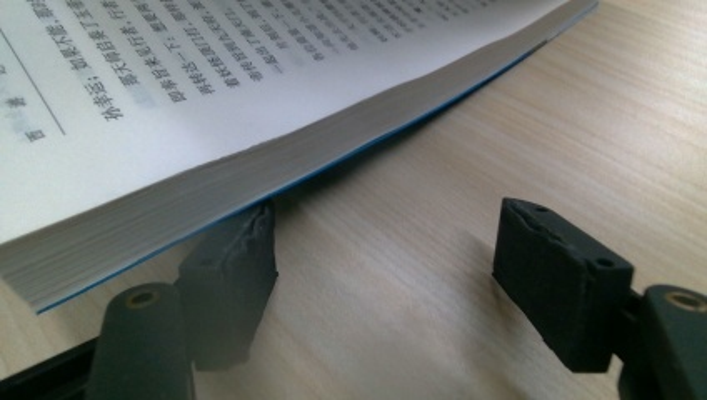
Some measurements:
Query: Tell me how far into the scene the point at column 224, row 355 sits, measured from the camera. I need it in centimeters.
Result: 6.8 cm
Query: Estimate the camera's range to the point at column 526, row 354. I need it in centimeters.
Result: 9.8 cm
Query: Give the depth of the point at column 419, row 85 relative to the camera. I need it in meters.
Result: 0.128 m
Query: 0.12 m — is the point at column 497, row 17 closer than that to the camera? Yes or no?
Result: no
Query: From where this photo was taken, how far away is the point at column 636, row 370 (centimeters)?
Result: 6.2 cm
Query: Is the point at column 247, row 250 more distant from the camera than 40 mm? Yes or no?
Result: yes
